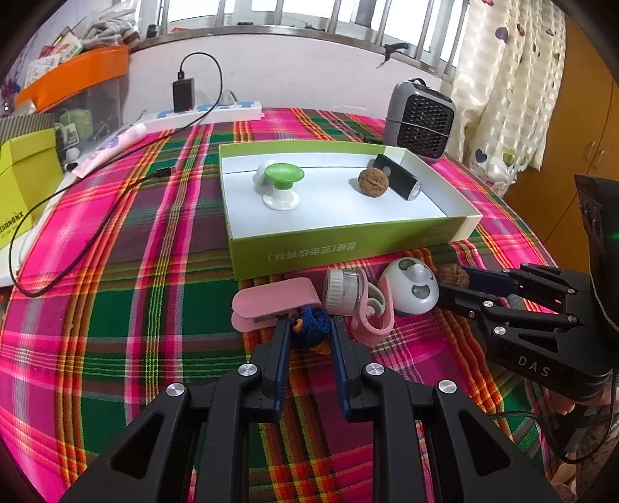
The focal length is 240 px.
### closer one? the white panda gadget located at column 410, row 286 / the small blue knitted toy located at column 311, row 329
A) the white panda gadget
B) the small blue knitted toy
B

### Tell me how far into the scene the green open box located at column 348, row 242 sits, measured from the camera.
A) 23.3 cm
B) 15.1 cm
B

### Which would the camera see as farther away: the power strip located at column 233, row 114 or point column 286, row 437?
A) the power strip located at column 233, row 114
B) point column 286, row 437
A

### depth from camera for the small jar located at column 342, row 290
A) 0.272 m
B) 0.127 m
B

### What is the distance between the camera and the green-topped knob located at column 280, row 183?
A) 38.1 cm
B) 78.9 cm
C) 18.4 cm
C

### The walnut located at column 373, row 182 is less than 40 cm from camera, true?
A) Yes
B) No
A

